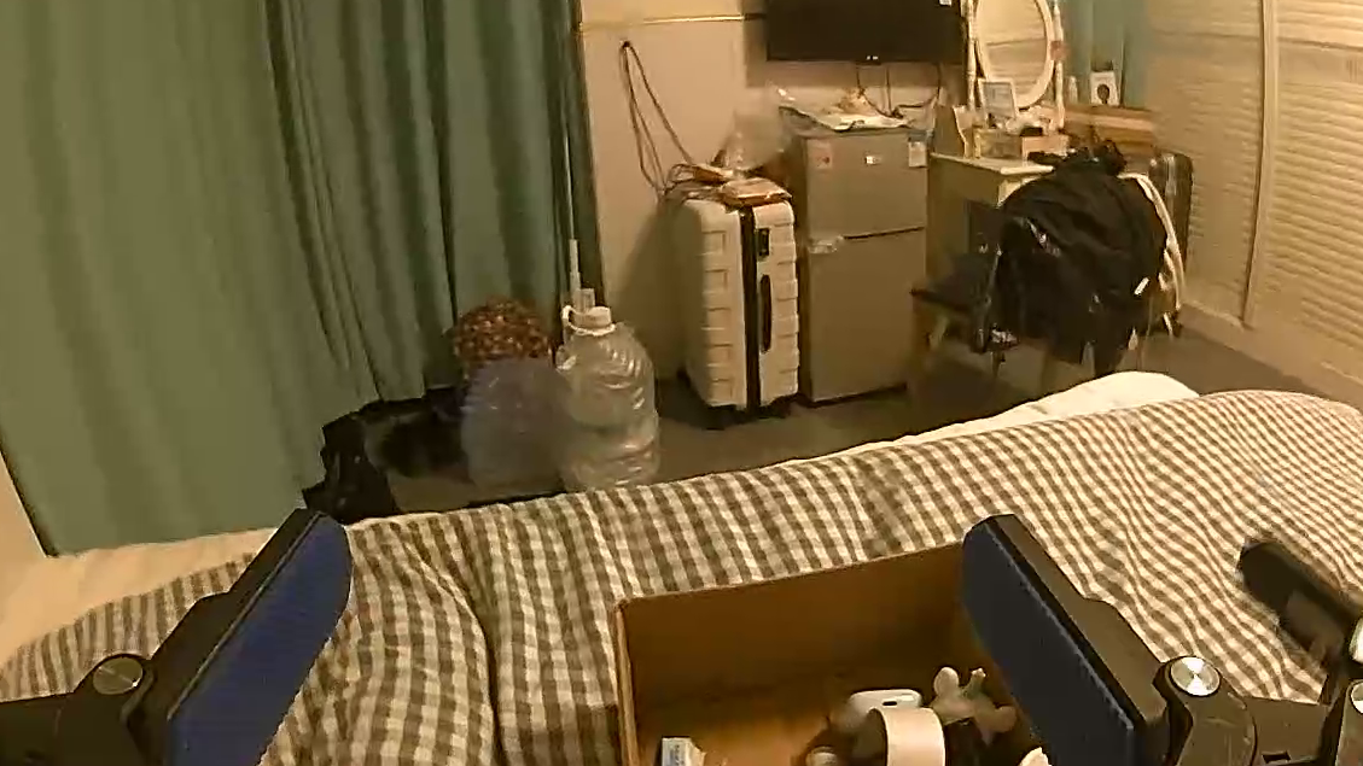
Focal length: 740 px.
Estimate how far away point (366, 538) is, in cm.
55.6
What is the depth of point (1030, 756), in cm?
26.1
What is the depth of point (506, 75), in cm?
215.8
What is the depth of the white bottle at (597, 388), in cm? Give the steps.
Physical size ≈ 21.4 cm
Endpoints: (563, 390), (652, 386)
Size in pixels = √((652 − 563)² + (390 − 386)²) = 89 px
Distance = focal length × physical size ÷ size in pixels = 740 × 21.4 ÷ 89 = 177.9 cm
